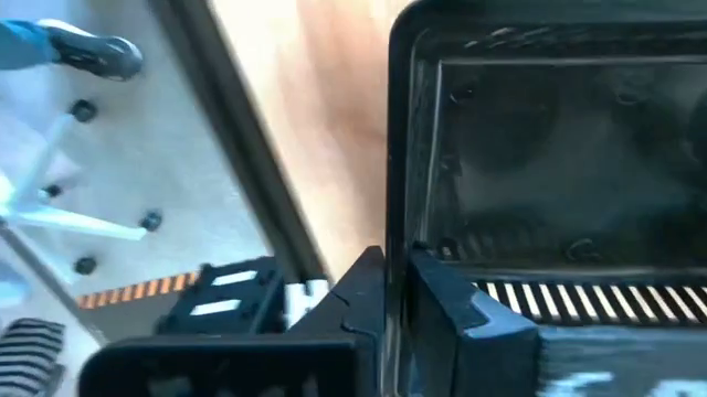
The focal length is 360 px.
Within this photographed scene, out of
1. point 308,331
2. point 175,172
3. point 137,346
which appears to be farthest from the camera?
point 175,172

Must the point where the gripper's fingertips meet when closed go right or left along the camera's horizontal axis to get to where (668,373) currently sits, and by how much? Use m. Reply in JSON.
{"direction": "right", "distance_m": 0.021}

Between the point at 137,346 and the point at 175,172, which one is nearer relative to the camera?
the point at 137,346

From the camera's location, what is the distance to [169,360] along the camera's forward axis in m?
0.035

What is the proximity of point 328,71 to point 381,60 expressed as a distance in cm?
2.2

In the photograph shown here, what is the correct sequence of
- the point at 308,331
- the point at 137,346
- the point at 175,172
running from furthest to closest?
the point at 175,172, the point at 308,331, the point at 137,346

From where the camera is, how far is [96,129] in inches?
35.35

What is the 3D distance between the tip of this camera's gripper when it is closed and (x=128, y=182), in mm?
1054

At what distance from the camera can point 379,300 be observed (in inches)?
2.79

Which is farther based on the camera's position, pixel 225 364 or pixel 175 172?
pixel 175 172

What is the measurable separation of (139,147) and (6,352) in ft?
1.773

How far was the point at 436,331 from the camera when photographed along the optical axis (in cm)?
7.2

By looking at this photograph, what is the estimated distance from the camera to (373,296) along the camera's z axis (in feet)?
0.237

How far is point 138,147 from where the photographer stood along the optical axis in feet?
2.977

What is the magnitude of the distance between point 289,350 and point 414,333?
0.060m

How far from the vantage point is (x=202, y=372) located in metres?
0.035

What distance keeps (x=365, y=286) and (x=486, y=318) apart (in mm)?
25

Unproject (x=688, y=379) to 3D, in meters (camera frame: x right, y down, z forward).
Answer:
(0.033, 0.018, 0.036)

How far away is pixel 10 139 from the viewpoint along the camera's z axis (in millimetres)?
918

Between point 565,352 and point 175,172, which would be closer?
point 565,352

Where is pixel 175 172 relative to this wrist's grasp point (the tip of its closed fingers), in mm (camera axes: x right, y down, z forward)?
(-492, -90, 817)

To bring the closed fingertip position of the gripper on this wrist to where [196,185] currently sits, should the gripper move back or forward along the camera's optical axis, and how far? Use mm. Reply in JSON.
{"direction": "forward", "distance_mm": 826}

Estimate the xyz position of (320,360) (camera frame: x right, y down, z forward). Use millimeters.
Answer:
(-4, 16, 35)

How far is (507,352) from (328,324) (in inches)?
1.11

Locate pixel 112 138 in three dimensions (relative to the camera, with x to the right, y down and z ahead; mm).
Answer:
(-633, -157, 904)

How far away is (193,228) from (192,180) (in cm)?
14.6

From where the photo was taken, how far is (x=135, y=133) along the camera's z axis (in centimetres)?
89.4
